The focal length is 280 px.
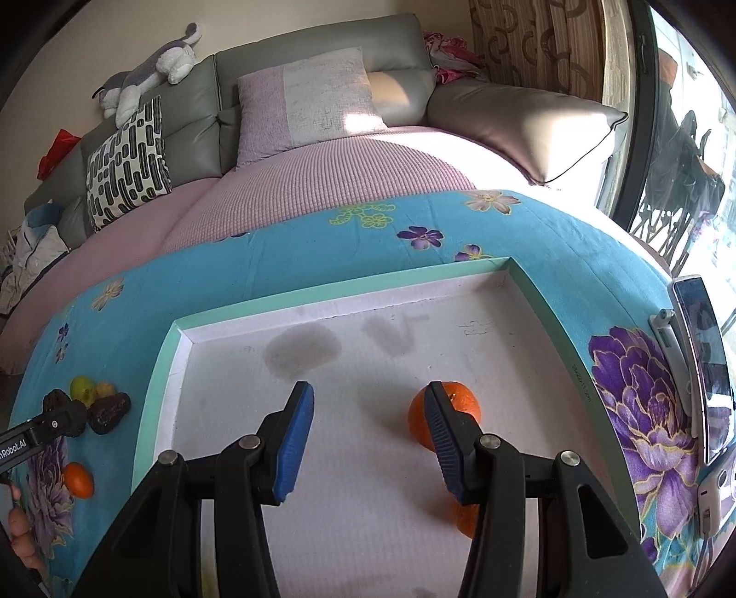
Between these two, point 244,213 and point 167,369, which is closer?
point 167,369

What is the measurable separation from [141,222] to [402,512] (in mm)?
803

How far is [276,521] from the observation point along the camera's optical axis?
0.406 ft

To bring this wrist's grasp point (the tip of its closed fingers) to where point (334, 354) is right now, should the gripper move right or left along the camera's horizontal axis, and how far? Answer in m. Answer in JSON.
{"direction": "left", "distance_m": 0.024}

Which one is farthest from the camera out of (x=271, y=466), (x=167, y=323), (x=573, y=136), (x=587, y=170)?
(x=587, y=170)

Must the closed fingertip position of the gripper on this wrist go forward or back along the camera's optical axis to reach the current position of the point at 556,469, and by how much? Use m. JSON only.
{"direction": "back", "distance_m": 0.071}

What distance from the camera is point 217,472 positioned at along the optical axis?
60mm

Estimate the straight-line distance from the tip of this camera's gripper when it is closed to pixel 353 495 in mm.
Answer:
62

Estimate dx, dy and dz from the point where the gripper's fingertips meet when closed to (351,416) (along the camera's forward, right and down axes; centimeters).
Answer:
(3.5, -1.0, 2.5)

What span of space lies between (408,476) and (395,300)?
12.9 centimetres

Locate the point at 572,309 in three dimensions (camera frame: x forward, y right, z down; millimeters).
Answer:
(191, 173, -6)

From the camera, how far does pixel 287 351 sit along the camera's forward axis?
0.203 meters

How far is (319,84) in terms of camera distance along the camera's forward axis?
550mm

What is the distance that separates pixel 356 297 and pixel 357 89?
2.235 feet

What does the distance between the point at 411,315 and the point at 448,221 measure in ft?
0.489

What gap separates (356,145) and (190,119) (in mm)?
719

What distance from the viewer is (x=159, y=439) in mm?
149

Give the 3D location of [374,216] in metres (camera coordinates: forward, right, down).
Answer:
(0.321, 0.009, -0.118)

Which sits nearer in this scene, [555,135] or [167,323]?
[167,323]

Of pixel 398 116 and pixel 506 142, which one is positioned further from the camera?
pixel 398 116

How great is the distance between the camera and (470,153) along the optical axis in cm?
44.1

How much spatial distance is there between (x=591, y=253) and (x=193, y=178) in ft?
3.464

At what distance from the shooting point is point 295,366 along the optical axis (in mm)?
194

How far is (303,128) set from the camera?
1.882 ft

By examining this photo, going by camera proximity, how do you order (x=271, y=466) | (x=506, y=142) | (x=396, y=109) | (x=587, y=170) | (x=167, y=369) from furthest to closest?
(x=396, y=109), (x=506, y=142), (x=587, y=170), (x=167, y=369), (x=271, y=466)

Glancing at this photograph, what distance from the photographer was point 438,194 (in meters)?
0.346

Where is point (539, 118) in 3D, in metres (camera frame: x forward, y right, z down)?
(0.357, 0.325, -0.372)
